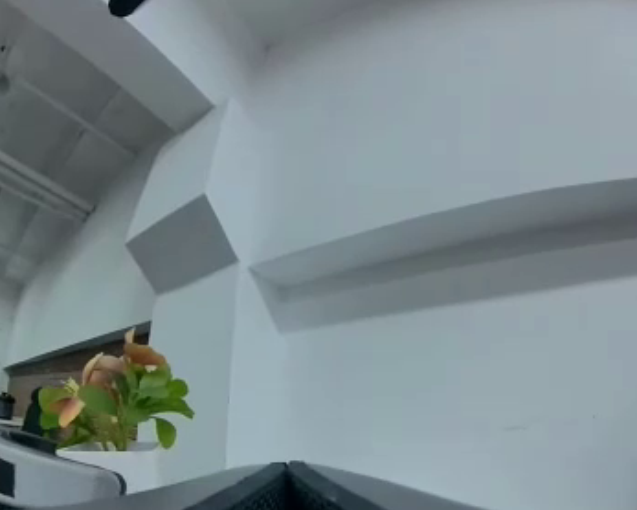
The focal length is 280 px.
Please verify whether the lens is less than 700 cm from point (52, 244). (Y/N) Y
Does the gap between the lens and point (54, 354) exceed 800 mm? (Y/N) Y
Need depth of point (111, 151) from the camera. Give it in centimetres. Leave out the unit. 212.2
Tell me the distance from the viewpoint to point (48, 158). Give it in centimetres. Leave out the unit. 211.2
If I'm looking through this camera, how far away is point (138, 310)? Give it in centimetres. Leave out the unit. 101.7
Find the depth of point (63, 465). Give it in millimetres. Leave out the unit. 85
